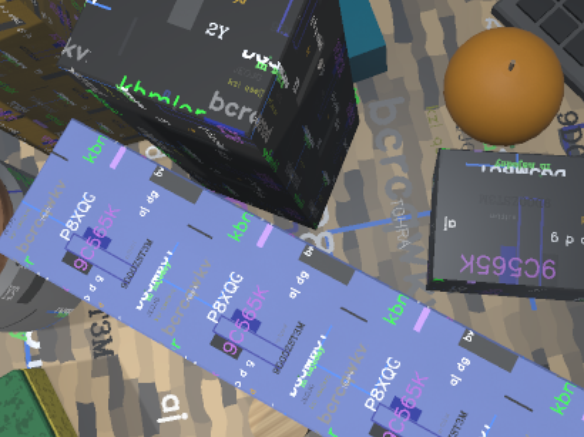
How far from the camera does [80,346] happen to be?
1.562ft

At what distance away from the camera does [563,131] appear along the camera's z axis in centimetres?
45.8

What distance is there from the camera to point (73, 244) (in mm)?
288

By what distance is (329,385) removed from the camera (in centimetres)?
26.8

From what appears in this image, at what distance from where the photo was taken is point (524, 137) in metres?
0.424

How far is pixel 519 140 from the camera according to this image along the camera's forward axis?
426mm

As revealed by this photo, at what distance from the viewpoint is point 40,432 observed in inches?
17.25

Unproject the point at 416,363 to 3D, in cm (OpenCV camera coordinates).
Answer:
(4.2, 4.8, 26.6)

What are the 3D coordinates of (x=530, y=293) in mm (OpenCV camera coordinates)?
(126, 40, 416)

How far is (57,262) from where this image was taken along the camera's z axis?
11.32 inches
